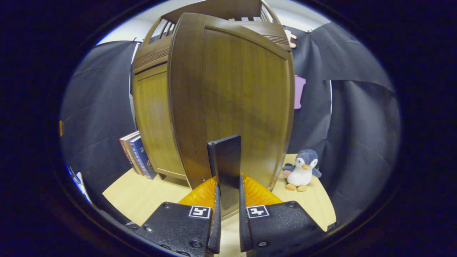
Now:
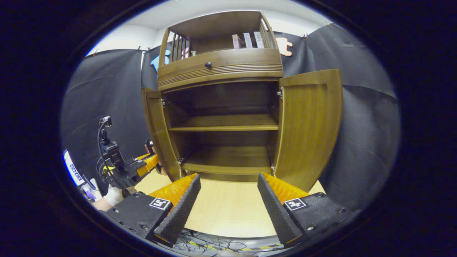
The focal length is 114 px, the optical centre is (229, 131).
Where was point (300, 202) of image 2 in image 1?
on the gripper
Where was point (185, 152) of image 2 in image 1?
hidden
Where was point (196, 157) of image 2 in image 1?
hidden
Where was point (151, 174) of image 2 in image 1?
[129, 173]
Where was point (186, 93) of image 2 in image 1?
hidden
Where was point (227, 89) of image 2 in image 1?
hidden
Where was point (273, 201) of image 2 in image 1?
on the gripper
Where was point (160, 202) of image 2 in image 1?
on the gripper
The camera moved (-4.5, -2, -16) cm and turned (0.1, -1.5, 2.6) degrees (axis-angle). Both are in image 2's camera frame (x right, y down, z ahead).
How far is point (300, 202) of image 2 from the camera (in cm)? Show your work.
Match in image 1: it moves with the camera, so can't triangulate
Depth by eye ~ 6.1 cm
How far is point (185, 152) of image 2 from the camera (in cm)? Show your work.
Match in image 1: hidden, so can't triangulate
Depth by eye ~ 71.3 cm
